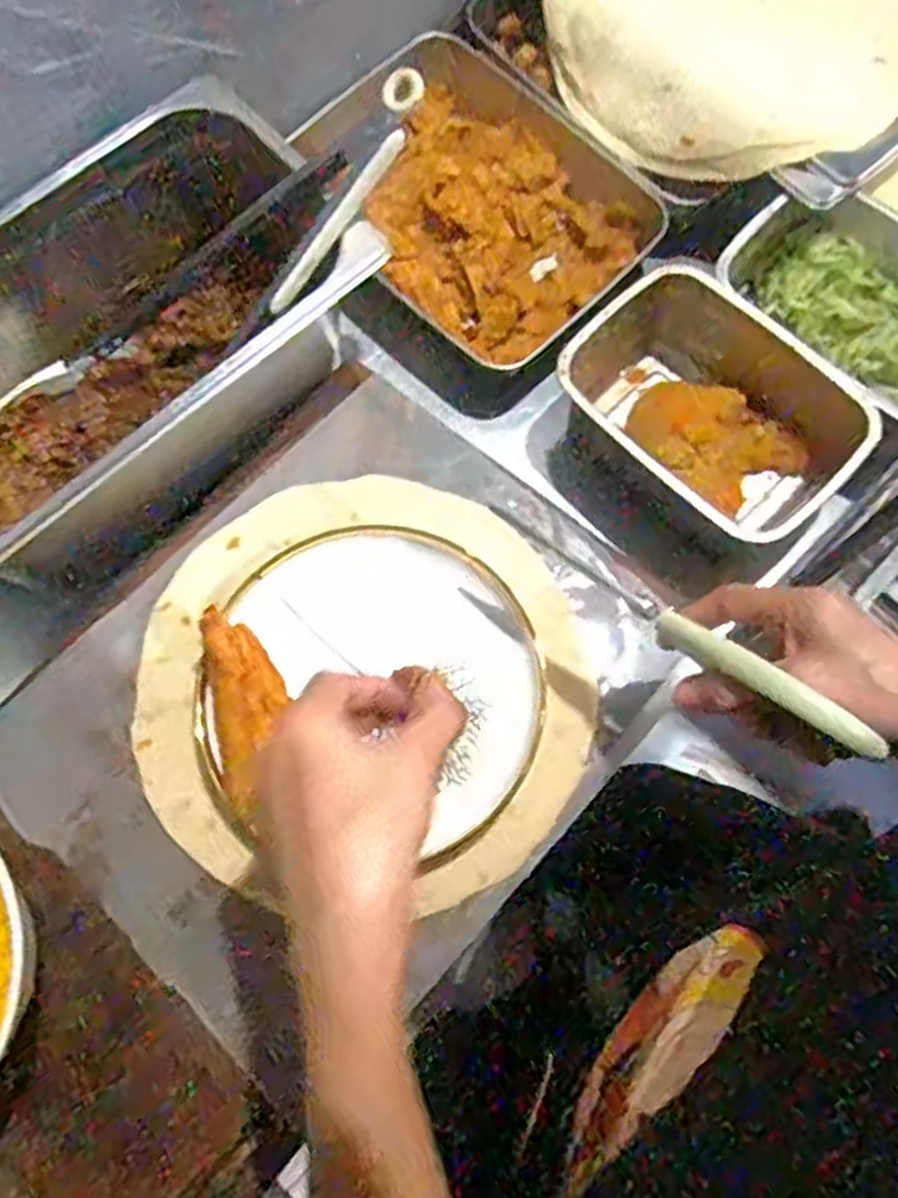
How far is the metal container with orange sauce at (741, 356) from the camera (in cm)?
57.9
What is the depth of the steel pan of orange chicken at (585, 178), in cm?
63.1
